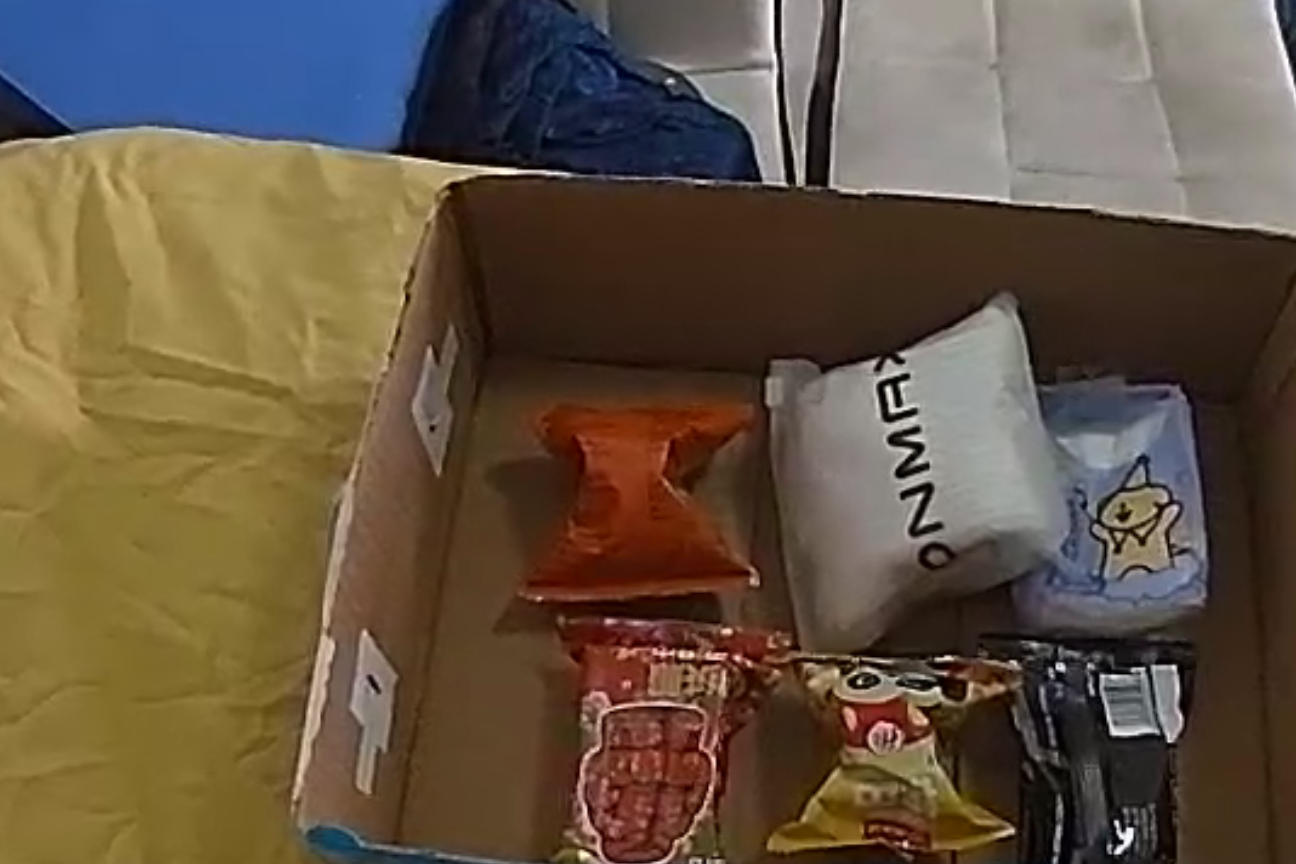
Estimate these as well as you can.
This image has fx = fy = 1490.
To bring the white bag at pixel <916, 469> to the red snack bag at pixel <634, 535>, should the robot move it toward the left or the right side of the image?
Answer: left
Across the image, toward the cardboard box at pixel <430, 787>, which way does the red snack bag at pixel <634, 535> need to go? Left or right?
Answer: left
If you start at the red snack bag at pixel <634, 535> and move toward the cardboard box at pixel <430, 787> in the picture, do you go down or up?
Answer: down
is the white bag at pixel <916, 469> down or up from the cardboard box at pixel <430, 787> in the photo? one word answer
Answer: up
